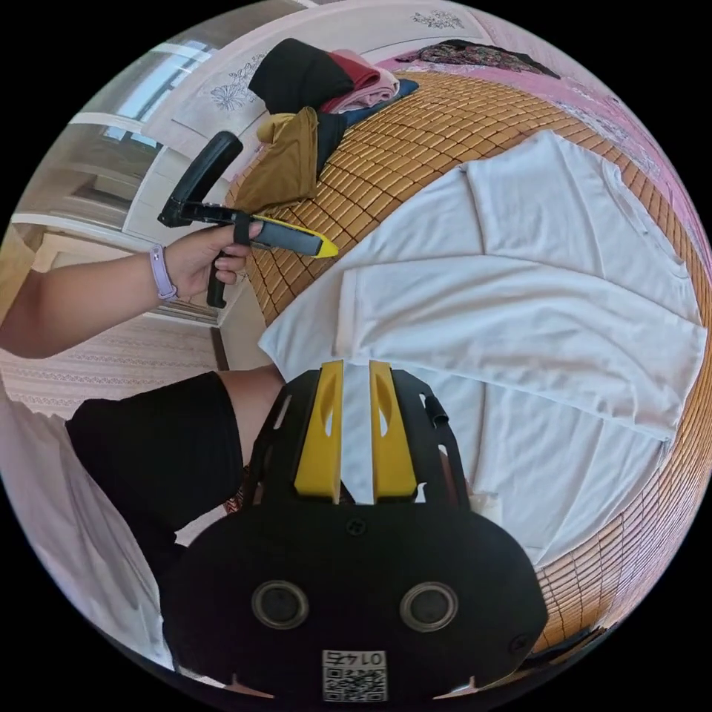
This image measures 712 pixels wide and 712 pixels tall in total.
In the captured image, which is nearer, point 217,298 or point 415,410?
point 415,410

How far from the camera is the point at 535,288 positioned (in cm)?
14.1

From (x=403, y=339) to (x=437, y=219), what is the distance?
13.9cm

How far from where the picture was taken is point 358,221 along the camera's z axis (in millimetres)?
231

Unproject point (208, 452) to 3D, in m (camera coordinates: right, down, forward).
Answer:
(-0.198, 0.120, 0.221)

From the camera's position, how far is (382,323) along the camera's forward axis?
0.210 metres

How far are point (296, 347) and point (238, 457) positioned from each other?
0.181 m

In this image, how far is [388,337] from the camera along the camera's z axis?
0.207 meters

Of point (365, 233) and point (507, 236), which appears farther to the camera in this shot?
point (365, 233)

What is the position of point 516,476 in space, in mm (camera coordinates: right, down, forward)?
(145, 103, 138)

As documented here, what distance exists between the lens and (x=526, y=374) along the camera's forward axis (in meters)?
0.144

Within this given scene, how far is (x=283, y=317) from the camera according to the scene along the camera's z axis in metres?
0.280

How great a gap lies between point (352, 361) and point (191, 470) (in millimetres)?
251

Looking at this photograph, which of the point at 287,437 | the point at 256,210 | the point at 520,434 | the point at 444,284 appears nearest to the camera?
the point at 287,437

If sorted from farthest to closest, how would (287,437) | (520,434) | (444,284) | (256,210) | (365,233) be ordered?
(256,210), (365,233), (444,284), (520,434), (287,437)

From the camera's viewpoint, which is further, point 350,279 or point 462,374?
point 350,279

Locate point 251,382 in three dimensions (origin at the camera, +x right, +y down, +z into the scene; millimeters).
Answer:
(-170, 32, 310)

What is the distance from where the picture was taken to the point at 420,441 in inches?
2.81

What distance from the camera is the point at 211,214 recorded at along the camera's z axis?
0.142 meters

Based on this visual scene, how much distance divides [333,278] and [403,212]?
116 mm

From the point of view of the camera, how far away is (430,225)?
0.189 m

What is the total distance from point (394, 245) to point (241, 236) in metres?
0.161

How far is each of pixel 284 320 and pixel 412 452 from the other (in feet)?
0.854
